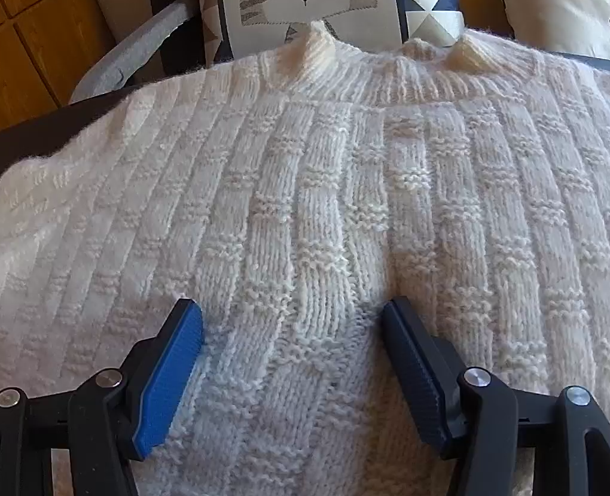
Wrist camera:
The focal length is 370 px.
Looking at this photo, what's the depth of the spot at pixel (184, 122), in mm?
About 214 mm
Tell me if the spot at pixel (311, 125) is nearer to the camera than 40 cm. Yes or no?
Yes
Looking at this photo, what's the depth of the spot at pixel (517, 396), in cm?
About 7 cm
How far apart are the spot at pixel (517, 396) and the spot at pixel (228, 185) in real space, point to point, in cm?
About 15 cm
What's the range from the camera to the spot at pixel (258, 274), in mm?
About 135 mm
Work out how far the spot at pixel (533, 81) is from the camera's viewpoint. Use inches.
About 7 in
